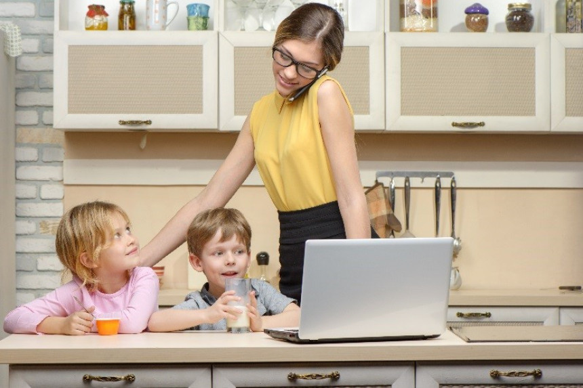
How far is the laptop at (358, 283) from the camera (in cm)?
246.3
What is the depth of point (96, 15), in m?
5.50
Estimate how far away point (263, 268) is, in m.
5.66
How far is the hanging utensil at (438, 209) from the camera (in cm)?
587.6
